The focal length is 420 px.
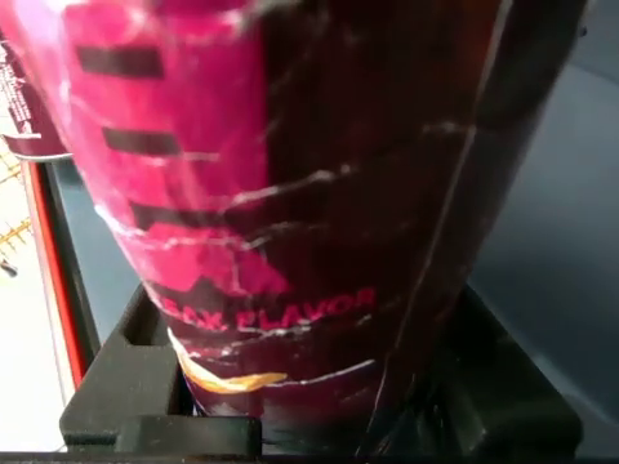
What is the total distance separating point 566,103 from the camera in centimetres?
24.0

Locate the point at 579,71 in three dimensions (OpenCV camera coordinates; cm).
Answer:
(15.2, -9.1, 25.3)

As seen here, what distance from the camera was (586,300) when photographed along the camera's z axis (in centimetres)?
17.3

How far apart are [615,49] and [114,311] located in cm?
28.0

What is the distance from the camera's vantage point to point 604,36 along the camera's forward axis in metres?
0.236

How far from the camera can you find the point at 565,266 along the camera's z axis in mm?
183

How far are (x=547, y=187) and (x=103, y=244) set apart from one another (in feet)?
0.691

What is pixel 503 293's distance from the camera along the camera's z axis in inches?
7.02

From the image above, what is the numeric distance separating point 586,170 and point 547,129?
0.031 m

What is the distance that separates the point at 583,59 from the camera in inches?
9.85

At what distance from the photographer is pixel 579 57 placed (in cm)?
25.2

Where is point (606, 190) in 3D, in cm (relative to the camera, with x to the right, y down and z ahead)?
(13.4, -1.9, 20.4)

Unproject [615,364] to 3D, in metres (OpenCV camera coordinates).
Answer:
(0.107, 0.046, 0.159)

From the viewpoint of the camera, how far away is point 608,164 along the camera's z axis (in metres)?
0.213

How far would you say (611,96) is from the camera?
0.238 metres
